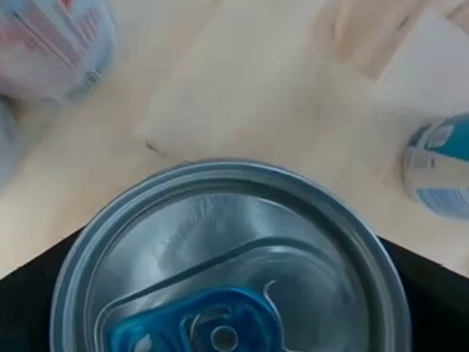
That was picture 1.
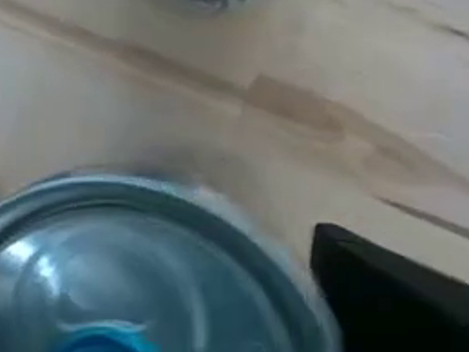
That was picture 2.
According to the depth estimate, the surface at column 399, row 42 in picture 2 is 19.5 cm from the camera.
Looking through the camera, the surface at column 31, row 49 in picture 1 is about 11.9 cm away.
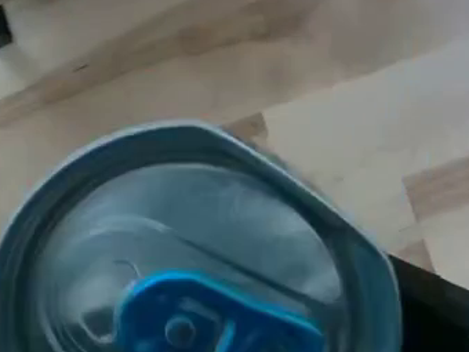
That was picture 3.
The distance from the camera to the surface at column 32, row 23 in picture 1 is 11.0 cm.
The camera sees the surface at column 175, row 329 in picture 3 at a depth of 6.2 cm.
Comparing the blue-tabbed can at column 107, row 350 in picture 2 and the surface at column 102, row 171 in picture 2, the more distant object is the surface at column 102, row 171 in picture 2.
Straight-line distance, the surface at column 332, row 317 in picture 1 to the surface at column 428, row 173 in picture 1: 13.6 cm.
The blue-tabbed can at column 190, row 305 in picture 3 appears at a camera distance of 6.3 cm.
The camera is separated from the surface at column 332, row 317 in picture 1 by 7.9 cm.
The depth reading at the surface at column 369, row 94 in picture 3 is 19.1 cm.
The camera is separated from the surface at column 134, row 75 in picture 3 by 18.4 cm.
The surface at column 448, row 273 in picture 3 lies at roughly 19.6 cm from the camera.
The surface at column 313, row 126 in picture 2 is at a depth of 19.7 cm.
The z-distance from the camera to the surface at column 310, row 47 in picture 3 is 18.9 cm.
